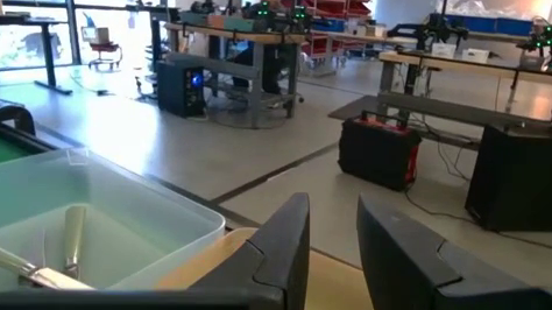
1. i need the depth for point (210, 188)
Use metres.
2.47 m
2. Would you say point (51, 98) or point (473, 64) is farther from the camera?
Point (51, 98)
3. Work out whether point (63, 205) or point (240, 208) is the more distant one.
Point (240, 208)
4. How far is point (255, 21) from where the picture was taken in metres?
3.34 m
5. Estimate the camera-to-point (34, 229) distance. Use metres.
0.41 m
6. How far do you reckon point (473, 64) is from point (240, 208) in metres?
1.81 m
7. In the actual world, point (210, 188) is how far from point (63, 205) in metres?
2.03 m
